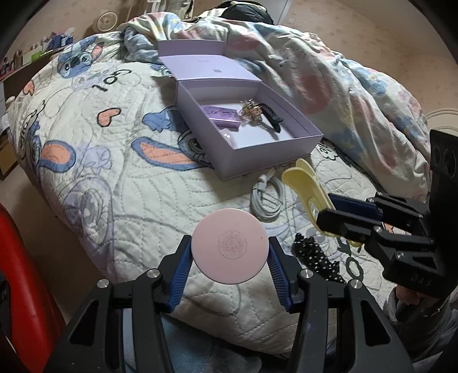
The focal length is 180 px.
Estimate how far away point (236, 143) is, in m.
0.299
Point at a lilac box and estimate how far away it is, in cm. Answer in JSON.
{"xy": [209, 78], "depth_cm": 31.8}
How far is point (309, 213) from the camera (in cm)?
13.4
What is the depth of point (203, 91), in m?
0.337
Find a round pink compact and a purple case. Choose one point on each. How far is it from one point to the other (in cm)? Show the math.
Round pink compact: pixel (229, 242), depth ≈ 10.6 cm
Purple case: pixel (225, 118), depth ≈ 30.8 cm
Offset across the image ≈ 17.1 cm
Depth offset = 30.8 - 10.6 = 20.2 cm
Straight-line distance = √(offset across the image² + depth offset²) = √(17.1² + 20.2²) = 26.5 cm
